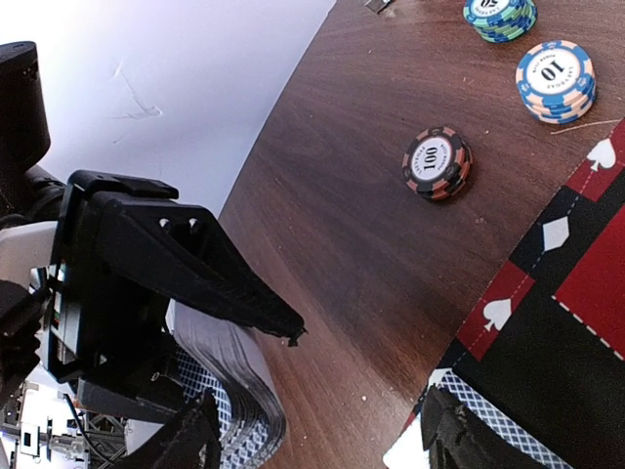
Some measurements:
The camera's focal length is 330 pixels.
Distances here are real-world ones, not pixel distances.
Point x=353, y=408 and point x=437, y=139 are 0.161 metres apart.
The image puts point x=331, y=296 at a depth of 0.217 metres.
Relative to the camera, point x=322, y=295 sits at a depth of 0.225 metres.
